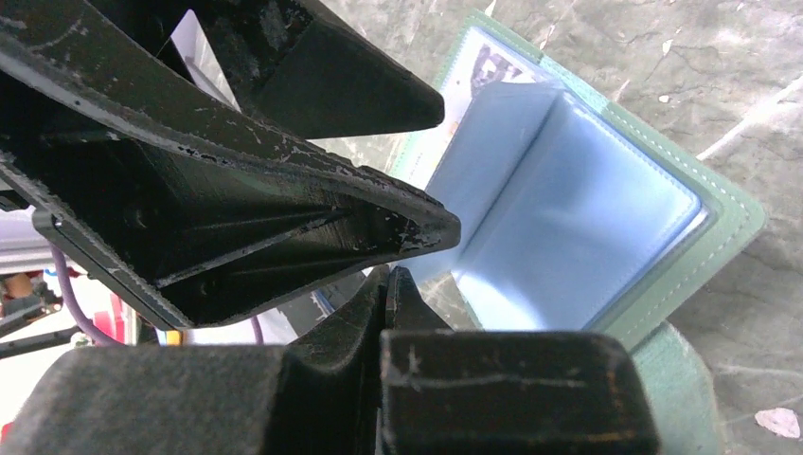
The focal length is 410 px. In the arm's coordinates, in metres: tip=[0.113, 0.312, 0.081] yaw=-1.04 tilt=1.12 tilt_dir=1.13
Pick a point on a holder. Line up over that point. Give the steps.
Holder: pixel (720, 204)
Where the gripper would land: (393, 277)
Gap right in the image ~ 0.082 m
Gap up in the image ~ 0.026 m
Image right, in the arm's axes = (cos(yaw), sin(yaw)) = (cos(-1.04), sin(-1.04)) = (0.506, -0.862)
Image up, in the arm's axes = (-sin(yaw), cos(yaw)) = (0.862, 0.506)
Move = gap right * image right + gap up * image up = 0.082 * (0.506, -0.862) + 0.026 * (0.862, 0.506) = (0.064, -0.058) m
Goal = tip + move = (0.113, 0.312) + (0.064, -0.058) = (0.177, 0.254) m
Distance to move = sqrt(0.064**2 + (-0.058)**2) = 0.086 m
Lined up already (within 0.02 m)? 0.086 >= 0.02, so no
